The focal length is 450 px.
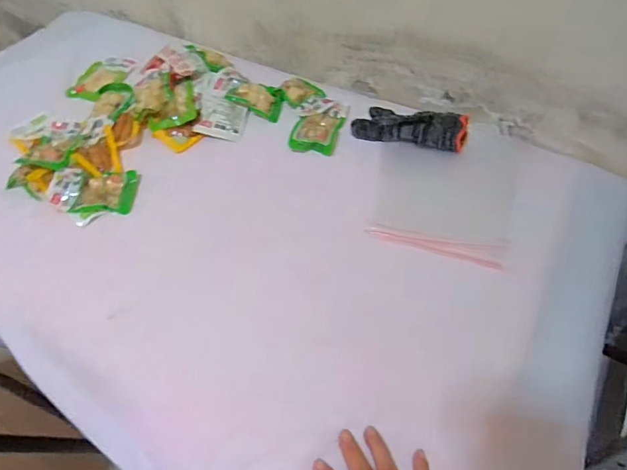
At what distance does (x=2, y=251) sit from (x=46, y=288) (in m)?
0.09

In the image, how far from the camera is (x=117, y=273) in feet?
1.95

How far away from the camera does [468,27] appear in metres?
0.65

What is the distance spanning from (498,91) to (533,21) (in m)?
0.10

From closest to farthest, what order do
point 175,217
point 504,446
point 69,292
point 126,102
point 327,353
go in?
point 504,446 → point 327,353 → point 69,292 → point 175,217 → point 126,102

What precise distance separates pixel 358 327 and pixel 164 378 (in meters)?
0.24

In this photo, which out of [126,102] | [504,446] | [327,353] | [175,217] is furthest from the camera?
[126,102]

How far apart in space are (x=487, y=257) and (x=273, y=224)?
0.28m

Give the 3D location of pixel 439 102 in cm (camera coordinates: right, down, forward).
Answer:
(20.3, -21.4, 73.9)

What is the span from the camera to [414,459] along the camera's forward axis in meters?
0.44

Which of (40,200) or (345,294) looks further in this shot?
(40,200)

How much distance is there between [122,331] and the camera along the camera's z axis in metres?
0.56

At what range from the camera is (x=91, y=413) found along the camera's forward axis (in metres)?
0.53

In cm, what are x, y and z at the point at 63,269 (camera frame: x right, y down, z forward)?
(-33.3, 4.5, 59.6)

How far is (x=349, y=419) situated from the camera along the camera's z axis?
47.5 centimetres

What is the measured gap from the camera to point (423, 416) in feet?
1.51

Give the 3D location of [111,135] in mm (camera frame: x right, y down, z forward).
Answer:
(-326, -161, 724)

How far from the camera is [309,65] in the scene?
0.83 m

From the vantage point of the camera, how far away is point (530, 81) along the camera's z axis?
25.67 inches

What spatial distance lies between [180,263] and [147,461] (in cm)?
23.7

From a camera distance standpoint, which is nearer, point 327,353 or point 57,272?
point 327,353

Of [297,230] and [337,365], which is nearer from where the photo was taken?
[337,365]

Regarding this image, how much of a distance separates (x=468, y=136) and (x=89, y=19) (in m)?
0.85
